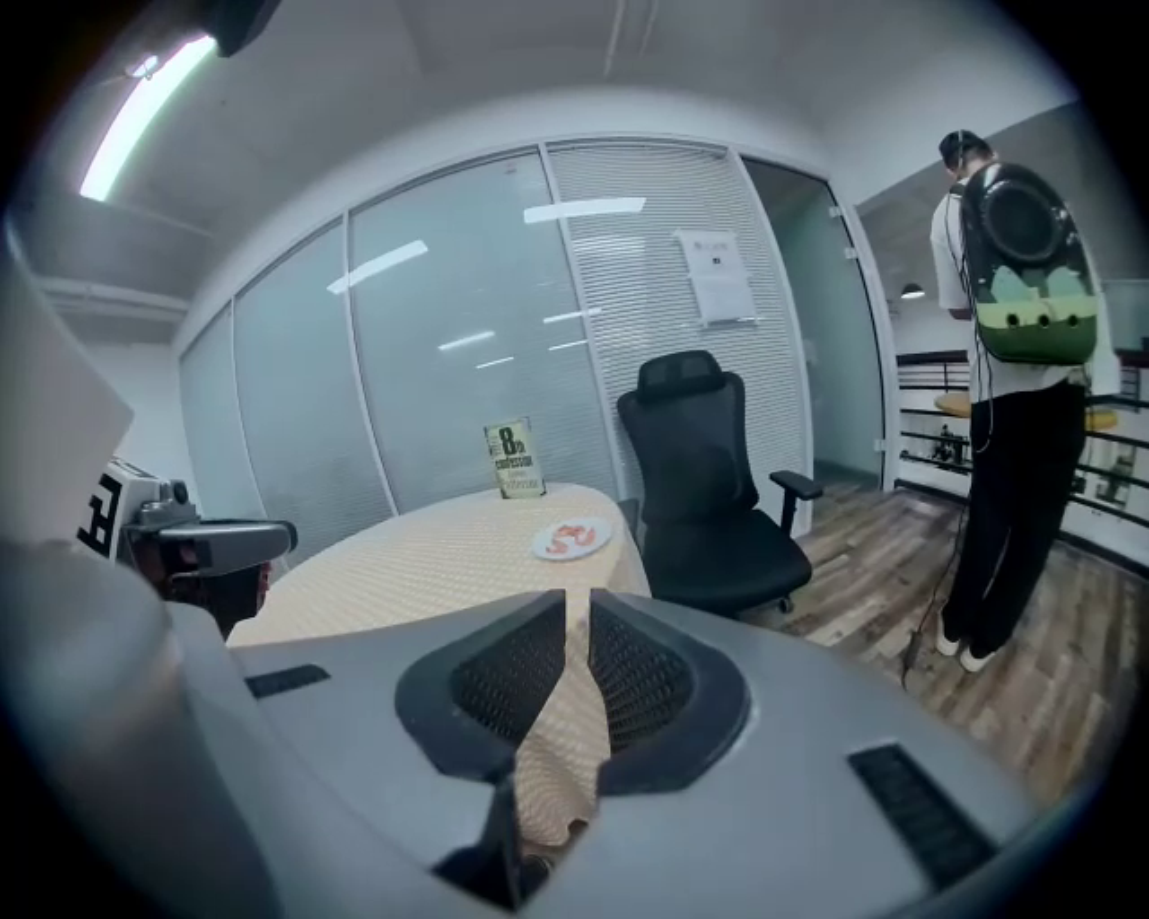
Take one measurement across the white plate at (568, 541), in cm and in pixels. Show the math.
Actual span ≈ 15.2 cm
Edges: (533, 543), (612, 536)
Span in the image = √((612 − 533)² + (543 − 536)²) = 79 px
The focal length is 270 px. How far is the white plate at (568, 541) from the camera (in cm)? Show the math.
Distance from the camera = focal length × actual span / span in the image = 270 × 15.2 / 79 = 51.9 cm
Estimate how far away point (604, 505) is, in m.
0.644
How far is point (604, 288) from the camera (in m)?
1.071
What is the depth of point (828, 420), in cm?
158.2
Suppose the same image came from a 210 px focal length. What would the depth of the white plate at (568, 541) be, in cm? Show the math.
Distance from the camera = focal length × actual span / span in the image = 210 × 15.2 / 79 = 40.4 cm
